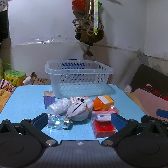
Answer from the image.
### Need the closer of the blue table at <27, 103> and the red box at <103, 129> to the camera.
red box

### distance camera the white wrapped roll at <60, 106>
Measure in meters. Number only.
0.277

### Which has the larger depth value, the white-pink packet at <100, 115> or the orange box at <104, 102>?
orange box

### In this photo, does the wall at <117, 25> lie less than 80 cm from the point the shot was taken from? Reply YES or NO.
NO.

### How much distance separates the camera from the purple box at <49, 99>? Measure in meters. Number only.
0.297

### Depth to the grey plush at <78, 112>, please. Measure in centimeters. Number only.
24.1

